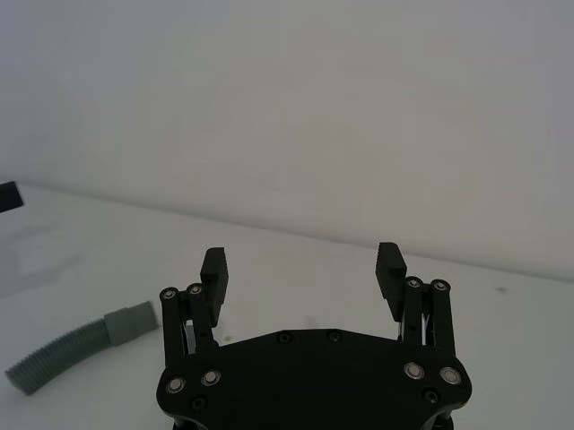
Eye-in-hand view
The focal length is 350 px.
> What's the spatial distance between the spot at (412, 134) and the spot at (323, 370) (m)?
A string stretched from the spot at (412, 134) to the spot at (323, 370) would measure 0.292 m.
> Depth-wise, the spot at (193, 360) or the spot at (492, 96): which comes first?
In this photo, of the spot at (193, 360) and the spot at (492, 96), the one closer to the camera is the spot at (193, 360).
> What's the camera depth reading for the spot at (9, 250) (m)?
The camera is separated from the spot at (9, 250) by 0.357 m.
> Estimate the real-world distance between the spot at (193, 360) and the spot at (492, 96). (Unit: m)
The Euclidean distance from the spot at (193, 360) to the spot at (492, 96) measures 0.325 m.
